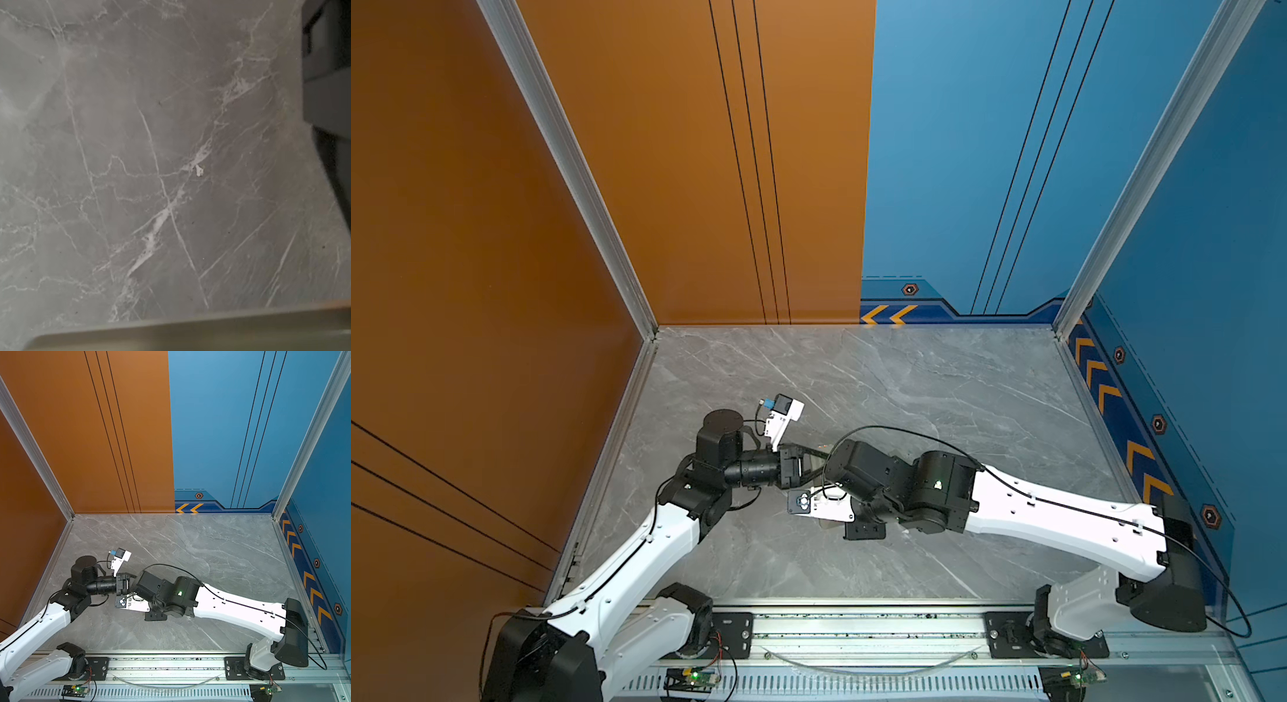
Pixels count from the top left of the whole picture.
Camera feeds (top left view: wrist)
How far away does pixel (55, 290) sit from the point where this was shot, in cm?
27.2cm

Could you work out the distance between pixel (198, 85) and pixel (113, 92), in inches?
2.5in

